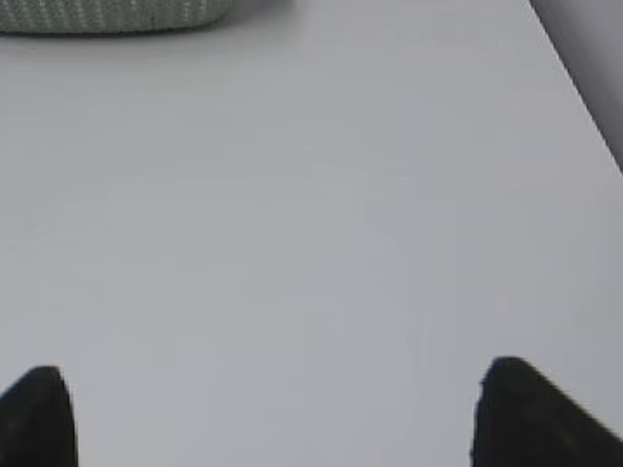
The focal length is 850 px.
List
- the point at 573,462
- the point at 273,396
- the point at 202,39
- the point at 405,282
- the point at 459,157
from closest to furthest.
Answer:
1. the point at 573,462
2. the point at 273,396
3. the point at 405,282
4. the point at 459,157
5. the point at 202,39

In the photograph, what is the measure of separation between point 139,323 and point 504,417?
0.294 metres

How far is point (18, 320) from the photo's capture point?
380 millimetres

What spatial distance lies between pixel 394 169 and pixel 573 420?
356 millimetres

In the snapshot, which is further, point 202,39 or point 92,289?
point 202,39

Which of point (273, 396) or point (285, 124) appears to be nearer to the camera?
point (273, 396)

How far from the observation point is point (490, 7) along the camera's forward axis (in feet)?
1.783

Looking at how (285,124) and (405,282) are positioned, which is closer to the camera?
(405,282)

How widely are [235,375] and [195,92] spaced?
0.184 meters

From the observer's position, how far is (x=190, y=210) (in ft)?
1.397

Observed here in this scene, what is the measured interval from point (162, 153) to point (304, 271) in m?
0.107

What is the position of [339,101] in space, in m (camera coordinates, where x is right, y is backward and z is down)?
(0.016, -0.482, -0.074)

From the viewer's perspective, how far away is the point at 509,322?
39.5 centimetres

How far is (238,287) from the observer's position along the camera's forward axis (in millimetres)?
398

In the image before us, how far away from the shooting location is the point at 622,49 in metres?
0.480

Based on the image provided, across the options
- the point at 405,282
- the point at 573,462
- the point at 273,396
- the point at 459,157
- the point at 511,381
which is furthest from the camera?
the point at 459,157

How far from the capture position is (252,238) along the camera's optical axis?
1.368 feet

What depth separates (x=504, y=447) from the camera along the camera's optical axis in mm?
108

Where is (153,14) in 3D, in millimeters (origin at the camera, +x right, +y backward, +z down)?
(-92, -498, -127)

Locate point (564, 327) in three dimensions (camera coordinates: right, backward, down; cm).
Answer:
(11.6, -39.4, 4.3)

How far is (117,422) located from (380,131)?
215 mm

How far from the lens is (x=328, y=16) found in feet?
1.742

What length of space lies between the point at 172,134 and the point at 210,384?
15.5 cm
